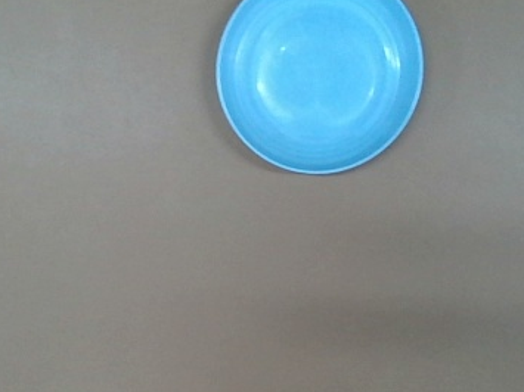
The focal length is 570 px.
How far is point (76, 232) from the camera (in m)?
0.61
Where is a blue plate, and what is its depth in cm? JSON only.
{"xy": [319, 59], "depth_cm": 57.3}
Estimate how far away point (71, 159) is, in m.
0.60
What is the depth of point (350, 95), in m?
0.58
